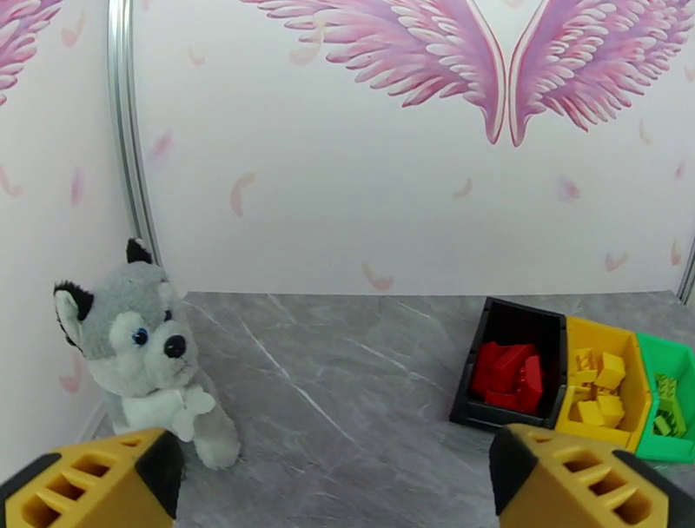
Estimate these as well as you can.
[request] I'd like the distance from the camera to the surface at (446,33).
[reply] 16.6 inches.
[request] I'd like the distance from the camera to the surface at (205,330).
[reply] 21.5 inches.
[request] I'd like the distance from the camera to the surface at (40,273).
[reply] 13.7 inches.
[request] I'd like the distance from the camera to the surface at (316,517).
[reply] 11.1 inches.
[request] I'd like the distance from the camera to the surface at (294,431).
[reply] 15.0 inches.
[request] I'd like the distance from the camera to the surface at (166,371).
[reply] 10.1 inches.
